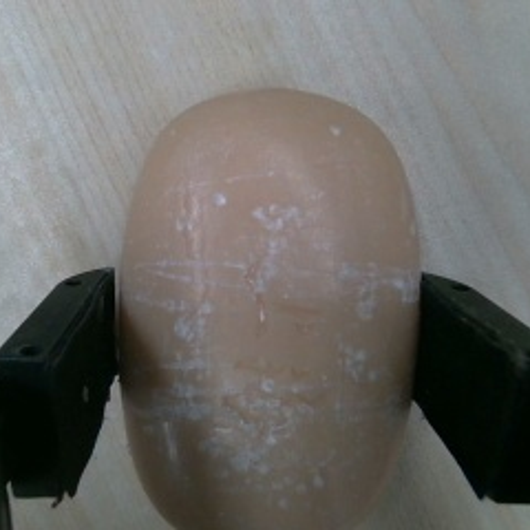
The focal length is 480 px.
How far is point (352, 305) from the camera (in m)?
0.074
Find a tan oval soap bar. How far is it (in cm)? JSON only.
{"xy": [268, 274], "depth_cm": 7.3}
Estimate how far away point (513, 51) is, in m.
0.104
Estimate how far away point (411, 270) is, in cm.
8.0
